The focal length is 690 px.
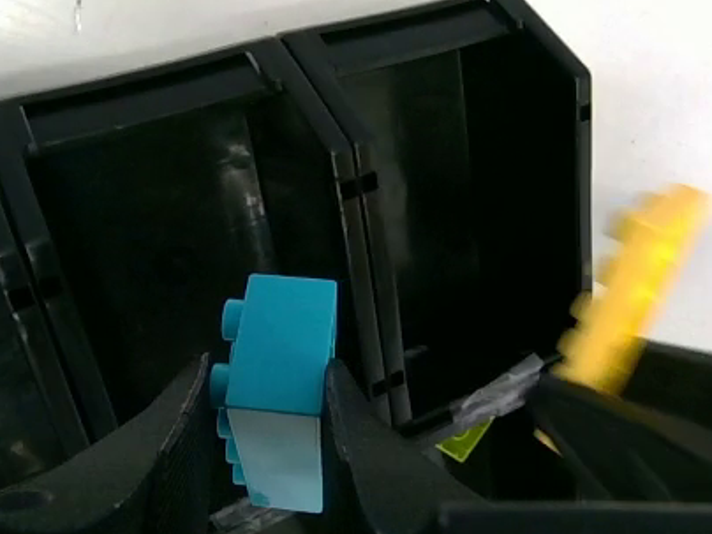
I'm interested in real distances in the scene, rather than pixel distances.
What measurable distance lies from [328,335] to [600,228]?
14.07 inches

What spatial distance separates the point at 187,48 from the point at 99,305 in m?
0.118

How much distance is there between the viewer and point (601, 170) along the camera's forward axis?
43.8 cm

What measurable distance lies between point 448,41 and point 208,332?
6.77 inches

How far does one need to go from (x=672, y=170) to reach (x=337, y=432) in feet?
1.429

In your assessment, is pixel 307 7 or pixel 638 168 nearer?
pixel 307 7

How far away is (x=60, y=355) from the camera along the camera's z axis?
0.726 feet

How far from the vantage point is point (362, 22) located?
0.948ft

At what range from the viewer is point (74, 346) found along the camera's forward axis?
0.734 ft

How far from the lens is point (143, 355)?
1.036 feet

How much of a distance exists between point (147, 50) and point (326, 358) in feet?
0.663

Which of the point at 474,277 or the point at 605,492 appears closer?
the point at 605,492

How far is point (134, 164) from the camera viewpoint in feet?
0.953

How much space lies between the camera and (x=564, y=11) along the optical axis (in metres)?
0.389

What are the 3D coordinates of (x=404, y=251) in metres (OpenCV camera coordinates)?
(0.025, -0.008, 0.376)

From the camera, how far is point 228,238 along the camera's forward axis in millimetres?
322

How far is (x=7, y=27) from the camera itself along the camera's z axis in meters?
0.255

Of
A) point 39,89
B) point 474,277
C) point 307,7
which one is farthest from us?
point 474,277

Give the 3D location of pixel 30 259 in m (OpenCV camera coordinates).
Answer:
(-0.102, -0.002, 0.209)

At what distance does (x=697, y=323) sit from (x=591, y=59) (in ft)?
0.786

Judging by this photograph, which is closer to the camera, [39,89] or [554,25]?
[39,89]

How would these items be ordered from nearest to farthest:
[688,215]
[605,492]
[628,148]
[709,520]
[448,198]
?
[709,520] < [688,215] < [605,492] < [448,198] < [628,148]

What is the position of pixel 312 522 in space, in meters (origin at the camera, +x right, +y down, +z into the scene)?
(-0.025, 0.148, 0.394)
